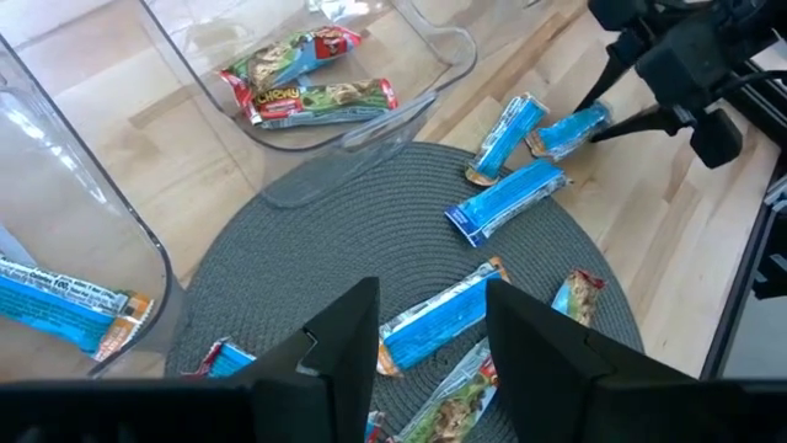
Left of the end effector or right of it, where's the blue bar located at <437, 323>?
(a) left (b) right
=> (b) right
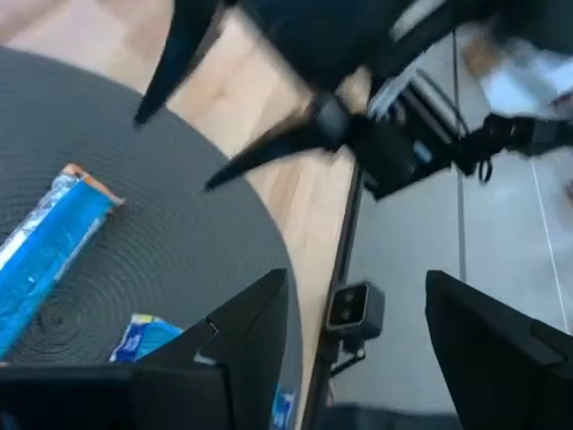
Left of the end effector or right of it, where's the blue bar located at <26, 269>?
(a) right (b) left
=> (b) left
